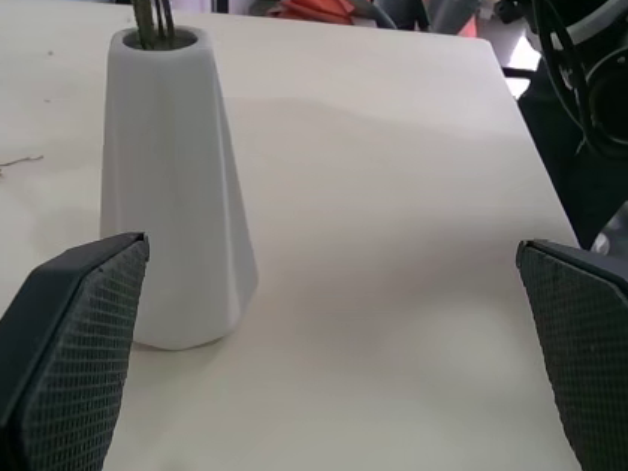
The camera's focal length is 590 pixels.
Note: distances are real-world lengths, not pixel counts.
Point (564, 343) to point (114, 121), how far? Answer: It comes to 19.7 cm.
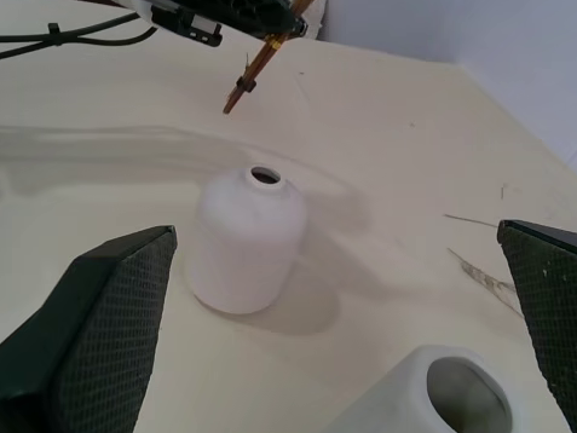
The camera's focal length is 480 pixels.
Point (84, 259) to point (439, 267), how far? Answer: It comes to 40.7 cm.
